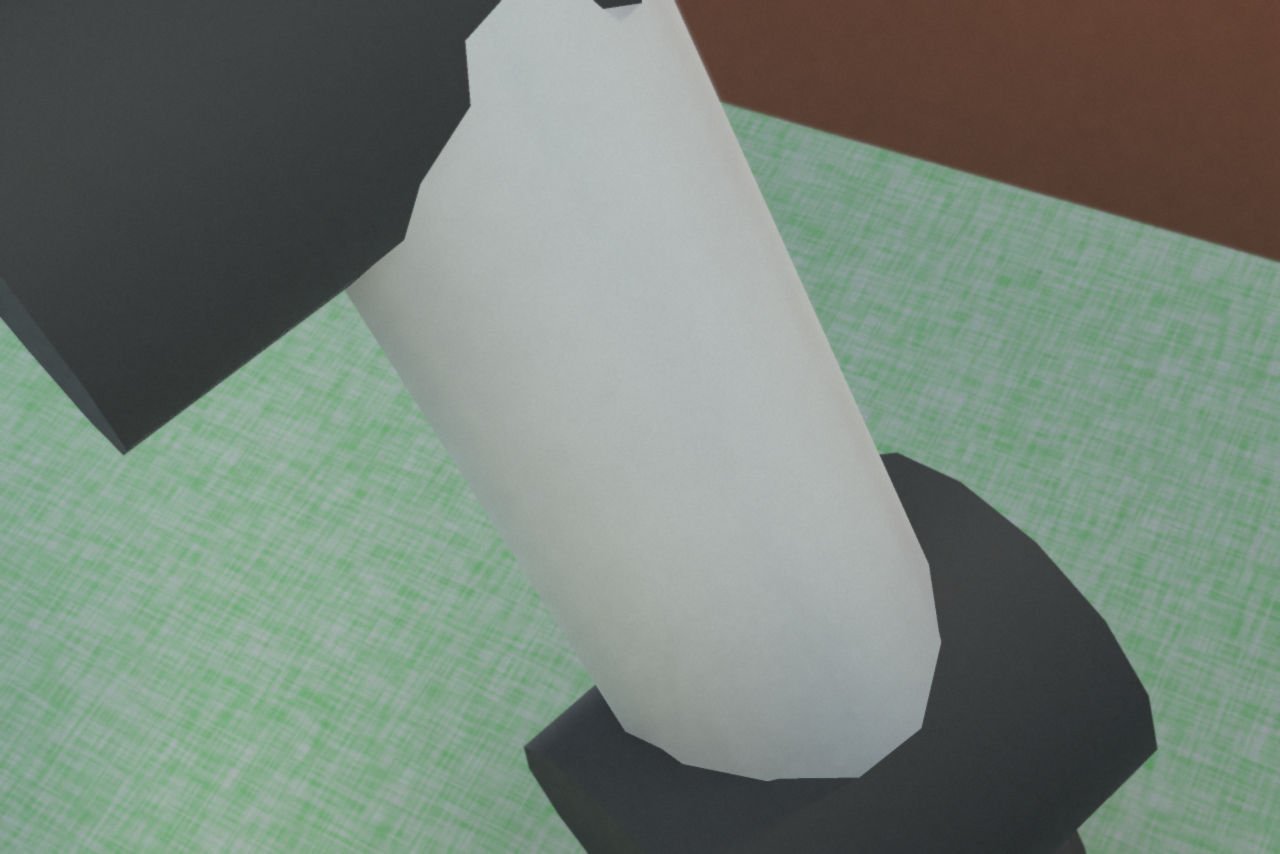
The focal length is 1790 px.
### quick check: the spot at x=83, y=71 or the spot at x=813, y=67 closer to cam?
The spot at x=83, y=71

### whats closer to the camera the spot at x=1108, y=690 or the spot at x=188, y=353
The spot at x=188, y=353

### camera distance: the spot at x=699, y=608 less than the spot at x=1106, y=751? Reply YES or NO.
YES

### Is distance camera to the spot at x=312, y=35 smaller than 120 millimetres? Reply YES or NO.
NO

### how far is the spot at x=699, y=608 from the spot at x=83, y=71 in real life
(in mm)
140 millimetres

